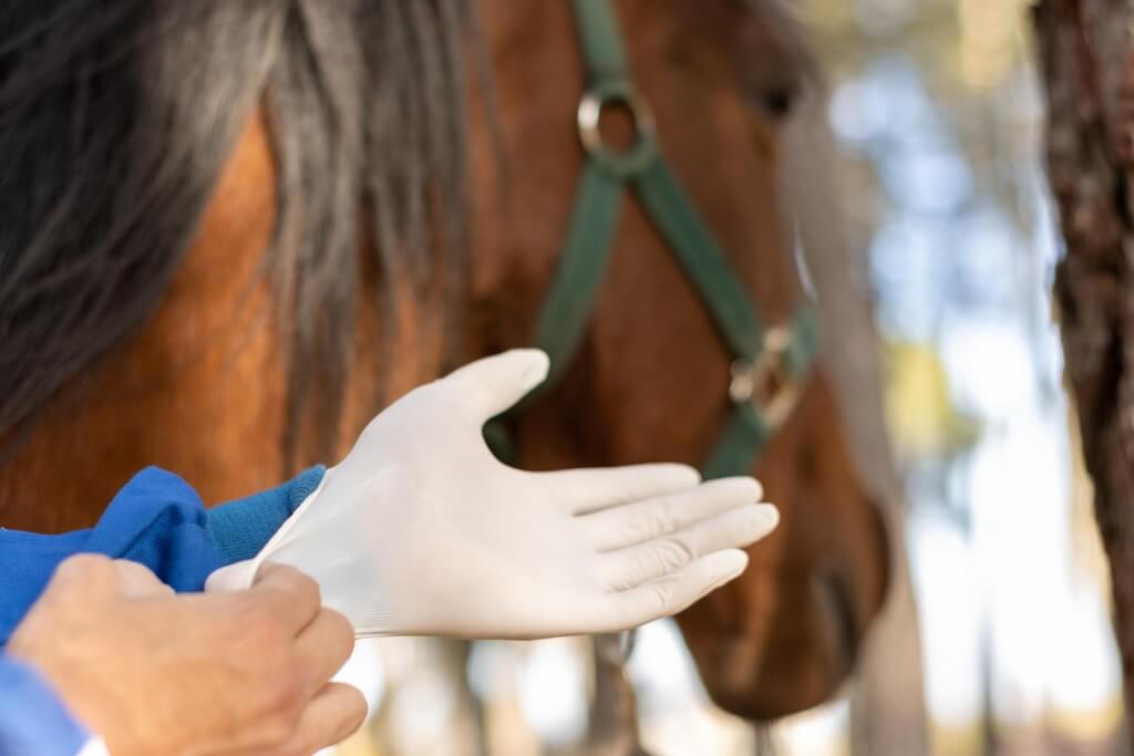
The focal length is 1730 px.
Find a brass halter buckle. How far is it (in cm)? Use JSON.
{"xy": [767, 380], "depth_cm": 120.3}
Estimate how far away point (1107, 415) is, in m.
0.798
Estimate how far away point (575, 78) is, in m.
1.090
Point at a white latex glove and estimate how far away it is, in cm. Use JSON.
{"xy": [506, 527], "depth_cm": 64.2}
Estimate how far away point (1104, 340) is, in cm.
79.2
